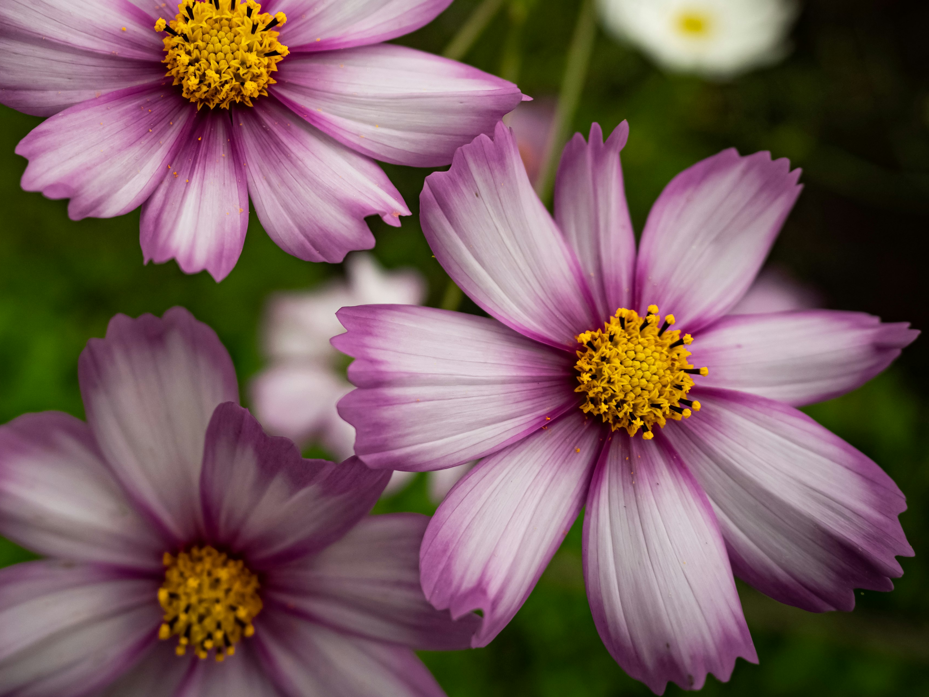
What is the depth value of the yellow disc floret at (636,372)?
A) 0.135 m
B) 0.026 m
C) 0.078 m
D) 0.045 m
A

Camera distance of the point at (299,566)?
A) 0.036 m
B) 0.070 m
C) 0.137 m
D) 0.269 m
C

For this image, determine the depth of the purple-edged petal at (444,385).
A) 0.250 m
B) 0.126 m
B

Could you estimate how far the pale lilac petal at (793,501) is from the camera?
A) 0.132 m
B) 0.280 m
A

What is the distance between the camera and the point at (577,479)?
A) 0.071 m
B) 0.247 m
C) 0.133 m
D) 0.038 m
C

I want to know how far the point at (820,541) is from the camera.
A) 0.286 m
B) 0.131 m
B

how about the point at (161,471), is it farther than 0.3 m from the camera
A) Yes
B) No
B

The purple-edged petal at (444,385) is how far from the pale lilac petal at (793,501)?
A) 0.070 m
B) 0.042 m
B

